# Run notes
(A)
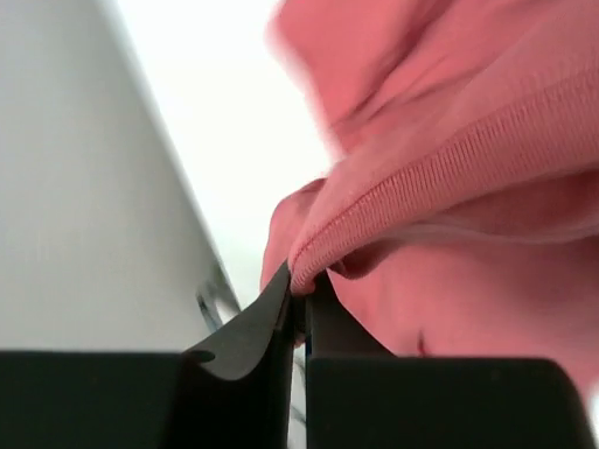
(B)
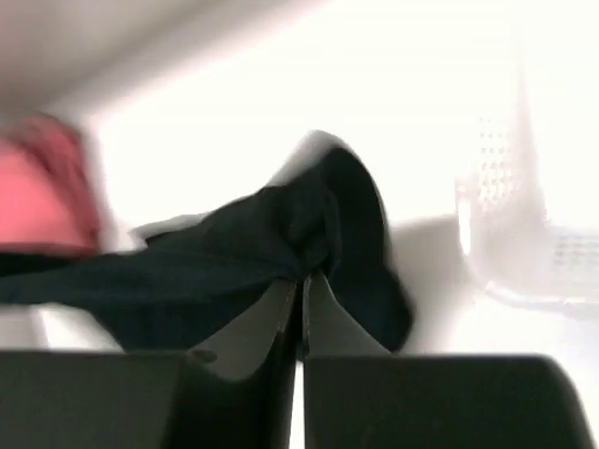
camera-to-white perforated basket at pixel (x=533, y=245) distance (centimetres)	38.1
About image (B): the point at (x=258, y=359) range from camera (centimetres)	7.3
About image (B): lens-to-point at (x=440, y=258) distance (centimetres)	43.7
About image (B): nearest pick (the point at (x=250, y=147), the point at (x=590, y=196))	point at (x=590, y=196)
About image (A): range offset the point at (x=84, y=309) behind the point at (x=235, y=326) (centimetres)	54.0
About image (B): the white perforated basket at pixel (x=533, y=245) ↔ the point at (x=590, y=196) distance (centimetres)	5.9
